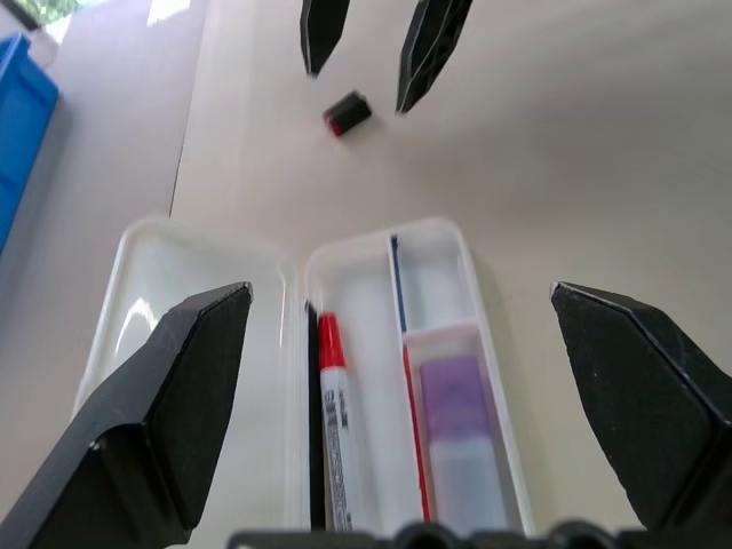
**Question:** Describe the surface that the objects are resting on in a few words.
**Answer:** A smooth, pale tabletop

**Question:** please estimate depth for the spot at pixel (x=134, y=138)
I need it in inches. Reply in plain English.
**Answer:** Somewhere near 15.9 inches.

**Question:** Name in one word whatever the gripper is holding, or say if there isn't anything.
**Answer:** Nothing

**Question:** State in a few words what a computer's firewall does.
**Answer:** Blocks unwanted network traffic

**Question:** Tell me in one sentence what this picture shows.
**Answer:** Black gripper fingers are over a pale table with an open white pencil case holding a red-capped marker and a purple and white item, while a small black and red object lies beyond it and a blue bin is off to the side.

